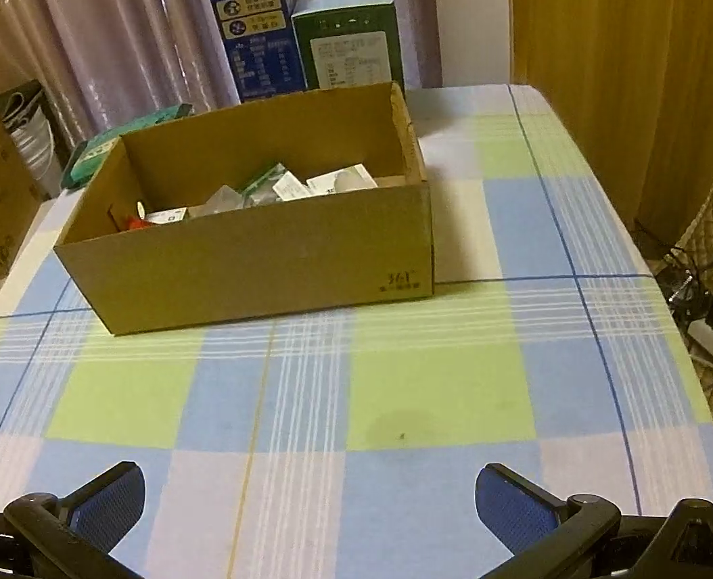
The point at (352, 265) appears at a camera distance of 17.1 in.
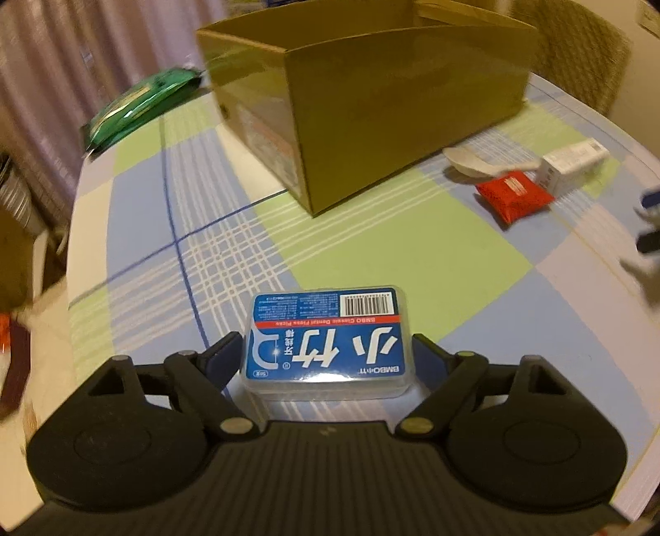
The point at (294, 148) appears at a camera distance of 7.1 in.
